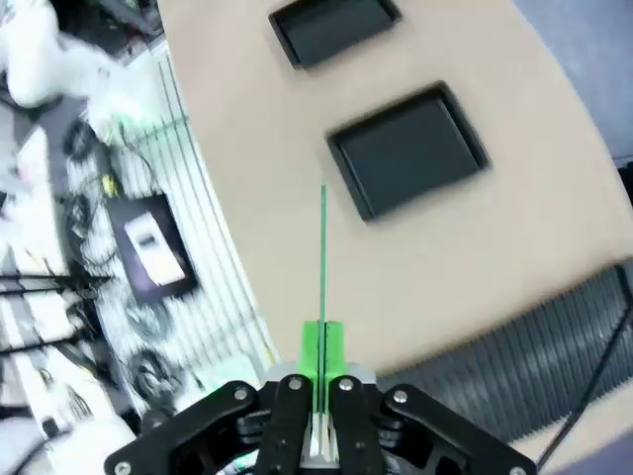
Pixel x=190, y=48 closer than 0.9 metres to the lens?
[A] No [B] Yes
B
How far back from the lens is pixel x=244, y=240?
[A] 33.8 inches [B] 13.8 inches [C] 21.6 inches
C
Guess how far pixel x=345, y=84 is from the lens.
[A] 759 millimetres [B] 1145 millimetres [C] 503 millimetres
C
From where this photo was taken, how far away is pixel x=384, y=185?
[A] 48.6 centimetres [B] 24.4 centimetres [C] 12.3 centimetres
A
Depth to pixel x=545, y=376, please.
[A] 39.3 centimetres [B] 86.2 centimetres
A
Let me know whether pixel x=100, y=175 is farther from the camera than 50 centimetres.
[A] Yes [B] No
A
